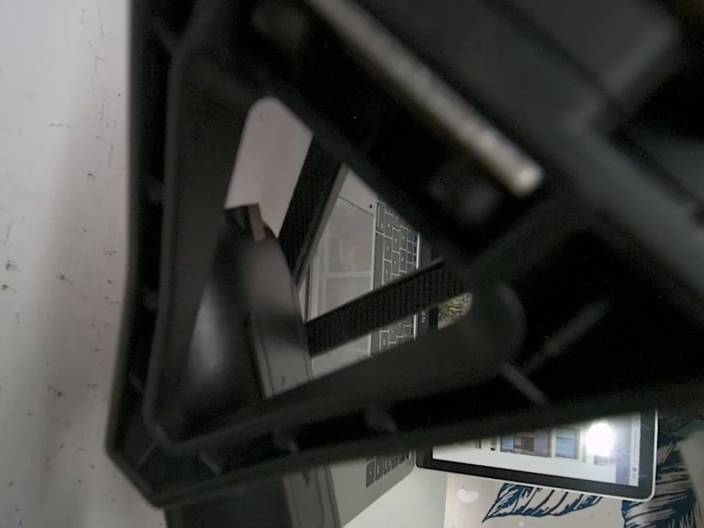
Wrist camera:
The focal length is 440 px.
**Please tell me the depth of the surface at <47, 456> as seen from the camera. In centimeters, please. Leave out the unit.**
12.7

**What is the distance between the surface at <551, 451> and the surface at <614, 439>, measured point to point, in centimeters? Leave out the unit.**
5.5

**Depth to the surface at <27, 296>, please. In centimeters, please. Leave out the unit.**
12.4

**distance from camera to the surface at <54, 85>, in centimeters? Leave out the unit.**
13.6

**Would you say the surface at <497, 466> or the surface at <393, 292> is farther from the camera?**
surface at <497, 466>

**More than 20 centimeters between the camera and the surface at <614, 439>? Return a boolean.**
True

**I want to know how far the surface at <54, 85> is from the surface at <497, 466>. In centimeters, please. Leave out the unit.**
45.9

